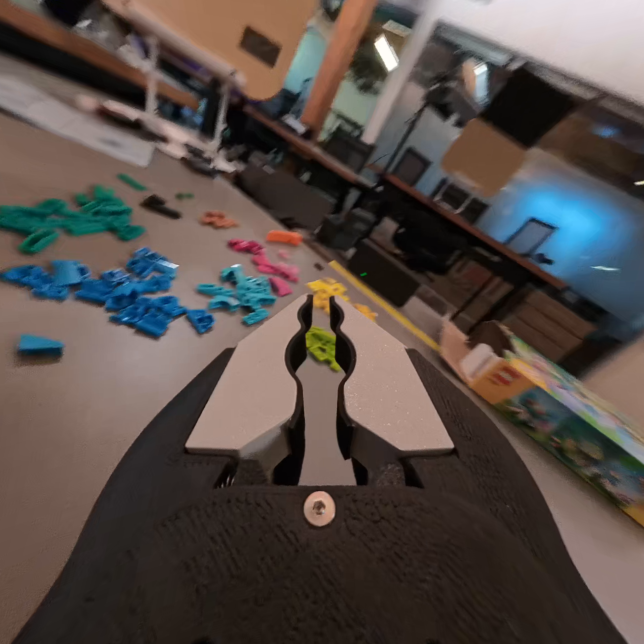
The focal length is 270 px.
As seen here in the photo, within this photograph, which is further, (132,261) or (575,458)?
(575,458)

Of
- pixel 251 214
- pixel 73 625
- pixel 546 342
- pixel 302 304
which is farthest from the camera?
pixel 546 342

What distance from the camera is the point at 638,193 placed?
261.4 centimetres

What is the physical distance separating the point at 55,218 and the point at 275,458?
27.9cm

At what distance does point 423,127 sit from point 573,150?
1.569m

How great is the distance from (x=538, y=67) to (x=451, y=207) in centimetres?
204.5

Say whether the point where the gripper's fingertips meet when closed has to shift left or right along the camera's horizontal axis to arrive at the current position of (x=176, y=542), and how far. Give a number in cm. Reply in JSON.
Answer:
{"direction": "left", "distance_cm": 2.4}

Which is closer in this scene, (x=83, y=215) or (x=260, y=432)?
(x=260, y=432)

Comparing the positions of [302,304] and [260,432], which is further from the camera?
[302,304]

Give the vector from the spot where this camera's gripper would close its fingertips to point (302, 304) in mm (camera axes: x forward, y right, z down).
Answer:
(-30, -8, 6)

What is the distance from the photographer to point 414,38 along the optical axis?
312.0cm

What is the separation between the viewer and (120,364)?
0.160m

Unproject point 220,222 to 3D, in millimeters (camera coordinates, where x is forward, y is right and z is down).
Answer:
(370, -138, -136)

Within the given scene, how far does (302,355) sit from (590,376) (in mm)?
4284

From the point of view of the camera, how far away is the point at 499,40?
277.1 cm

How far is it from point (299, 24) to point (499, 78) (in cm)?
394.4

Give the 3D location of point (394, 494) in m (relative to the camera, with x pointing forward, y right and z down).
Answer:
(0.052, 0.014, 0.033)

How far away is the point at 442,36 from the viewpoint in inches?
121.17

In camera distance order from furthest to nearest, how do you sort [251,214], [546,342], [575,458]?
1. [546,342]
2. [251,214]
3. [575,458]

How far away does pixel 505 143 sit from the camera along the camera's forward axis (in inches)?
49.22

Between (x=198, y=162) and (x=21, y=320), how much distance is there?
1.528ft

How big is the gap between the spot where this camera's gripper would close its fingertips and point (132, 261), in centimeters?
17.6

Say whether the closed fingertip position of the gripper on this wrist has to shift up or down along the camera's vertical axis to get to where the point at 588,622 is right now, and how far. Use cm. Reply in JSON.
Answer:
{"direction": "down", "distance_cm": 5.9}

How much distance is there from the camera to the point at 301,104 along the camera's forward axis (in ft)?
9.046

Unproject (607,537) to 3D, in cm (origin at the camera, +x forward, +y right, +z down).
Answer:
(26.8, 28.3, 21.4)

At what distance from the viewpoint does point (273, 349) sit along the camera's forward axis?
0.096 m

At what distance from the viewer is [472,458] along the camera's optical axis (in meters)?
0.062
